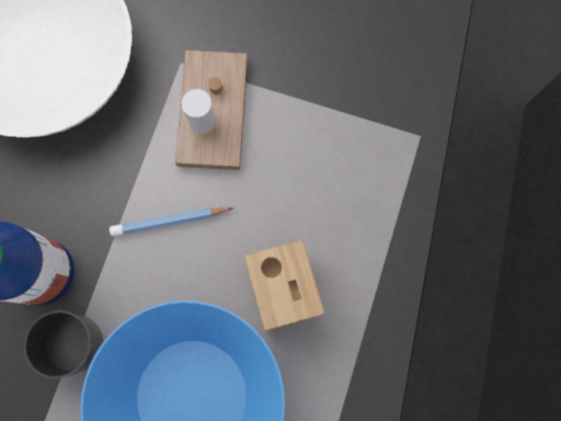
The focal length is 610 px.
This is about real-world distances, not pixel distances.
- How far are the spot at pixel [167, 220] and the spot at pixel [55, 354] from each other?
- ~14.8 cm
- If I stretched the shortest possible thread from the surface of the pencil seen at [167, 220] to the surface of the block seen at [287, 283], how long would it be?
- ~5.1 cm
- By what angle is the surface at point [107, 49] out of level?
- ~35°
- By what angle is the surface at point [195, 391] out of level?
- ~0°
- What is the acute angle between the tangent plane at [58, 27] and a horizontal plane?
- ~4°
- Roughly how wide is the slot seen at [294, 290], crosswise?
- ~0.7 cm
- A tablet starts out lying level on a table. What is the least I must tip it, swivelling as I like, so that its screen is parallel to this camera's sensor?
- ~11°
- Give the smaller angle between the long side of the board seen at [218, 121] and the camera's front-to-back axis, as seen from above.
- ~0°
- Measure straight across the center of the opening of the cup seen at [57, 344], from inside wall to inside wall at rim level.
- ~5.0 cm
